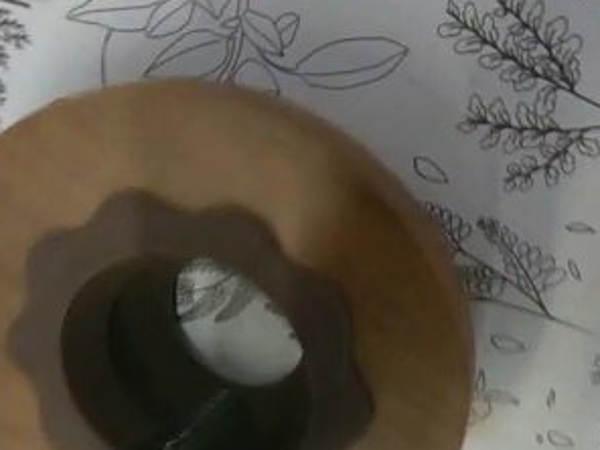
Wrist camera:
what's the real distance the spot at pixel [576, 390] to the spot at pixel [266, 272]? Straight-line distance, the spot at pixel [576, 390] to the spot at pixel [266, 272]: 6.6 cm.
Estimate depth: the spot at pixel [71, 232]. From the look of it, the spot at pixel [71, 232] is 13.9 cm from the camera.
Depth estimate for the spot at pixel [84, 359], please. The camera is separated from the spot at pixel [84, 359] by 15.2 cm.
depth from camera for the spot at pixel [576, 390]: The photo places the spot at pixel [576, 390] at a depth of 14.8 cm.
